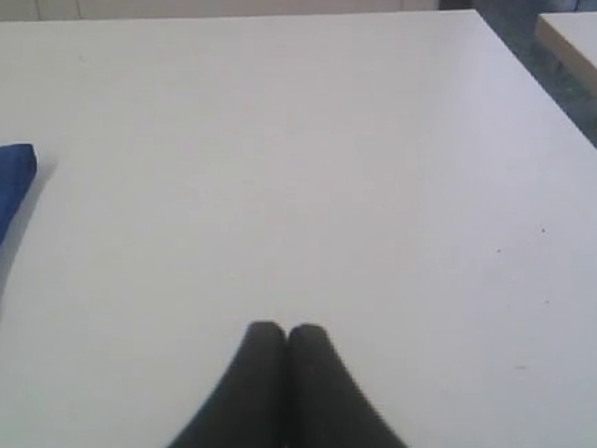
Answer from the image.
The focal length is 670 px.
Q1. From this vantage point, how far off is the surface at (x=359, y=217)? Round it.
A1. Around 0.43m.

Q2. Find the distance between the surface at (x=460, y=348) and the camera. Round it.
A2. Maybe 0.34m.

Q3. How far back from the lens is the surface at (x=232, y=74)? Round it.
A3. Around 0.61m.

Q4. What's the straight distance from the surface at (x=474, y=232) over to the surface at (x=114, y=139)? Round it.
A4. Around 0.27m.

Q5. Along the viewing direction, how far away is the surface at (x=152, y=358)? Round it.
A5. About 0.34m from the camera.

Q6. Which is nearer in depth, the surface at (x=130, y=62) or the surface at (x=114, y=139)?
A6. It's the surface at (x=114, y=139).

Q7. distance from camera to the surface at (x=474, y=232)? Round it.
A7. That's 0.42m.

